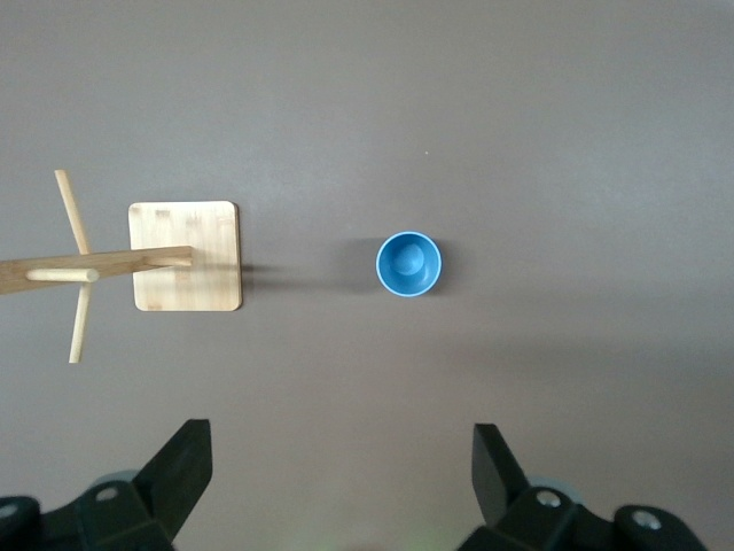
> Does the spot at (x=478, y=210) fall at a range of less than 20 in from the camera? (yes/no)
no
> Does the spot at (x=635, y=137) fall at a range of less than 12 in from the camera? (yes/no)
no
> Does the spot at (x=642, y=153) fall at a range of less than 40 in from the camera? (yes/no)
yes
> Does the spot at (x=185, y=153) fall at a range of less than 10 in from the camera? (yes/no)
no
> Does the spot at (x=286, y=457) fall at a range of less than 20 in from the camera? (yes/no)
no
> Does the spot at (x=604, y=22) fall at a range of less than 50 in from the camera? (yes/no)
yes
